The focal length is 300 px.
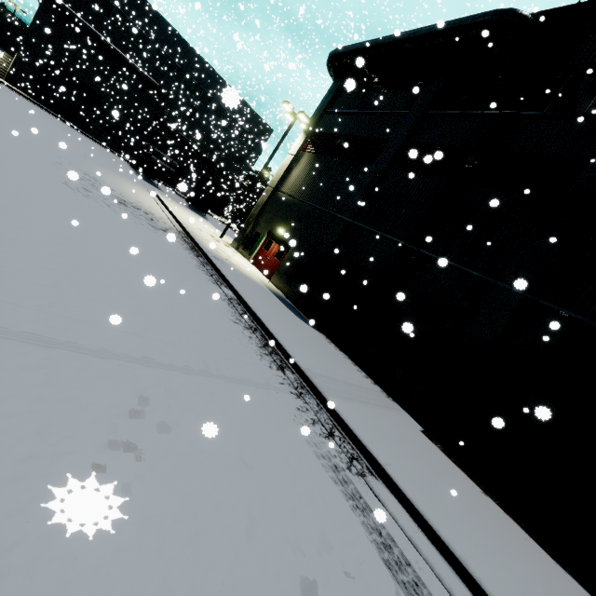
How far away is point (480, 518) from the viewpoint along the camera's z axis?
577 centimetres

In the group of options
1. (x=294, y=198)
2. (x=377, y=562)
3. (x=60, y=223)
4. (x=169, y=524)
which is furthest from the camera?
(x=294, y=198)

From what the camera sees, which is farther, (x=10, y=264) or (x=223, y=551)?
(x=10, y=264)

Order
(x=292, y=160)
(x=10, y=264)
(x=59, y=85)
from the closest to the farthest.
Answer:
1. (x=10, y=264)
2. (x=292, y=160)
3. (x=59, y=85)

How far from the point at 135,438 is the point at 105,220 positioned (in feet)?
27.6

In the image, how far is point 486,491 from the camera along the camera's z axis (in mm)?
7430

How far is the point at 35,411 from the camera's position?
8.79ft

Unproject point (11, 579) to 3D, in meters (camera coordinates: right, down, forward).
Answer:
(-1.66, 1.63, 1.72)

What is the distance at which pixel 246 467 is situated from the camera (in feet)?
11.8

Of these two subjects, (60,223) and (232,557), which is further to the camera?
(60,223)

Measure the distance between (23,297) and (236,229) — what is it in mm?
40761

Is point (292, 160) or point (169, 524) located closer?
point (169, 524)

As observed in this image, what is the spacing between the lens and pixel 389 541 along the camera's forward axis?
13.1ft

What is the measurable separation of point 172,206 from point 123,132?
73.5ft

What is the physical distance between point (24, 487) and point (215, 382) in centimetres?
277

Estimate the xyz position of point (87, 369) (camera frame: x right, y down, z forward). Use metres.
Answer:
(-2.45, 0.83, 3.46)

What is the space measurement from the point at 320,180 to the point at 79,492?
715 inches

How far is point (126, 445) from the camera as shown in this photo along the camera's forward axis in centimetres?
290

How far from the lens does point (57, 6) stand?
2759 centimetres

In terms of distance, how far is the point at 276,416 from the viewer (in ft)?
16.6

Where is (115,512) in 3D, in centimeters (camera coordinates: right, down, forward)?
(-40, 46, 64)

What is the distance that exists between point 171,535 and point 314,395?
4455 mm

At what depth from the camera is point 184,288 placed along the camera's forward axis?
8.05 m
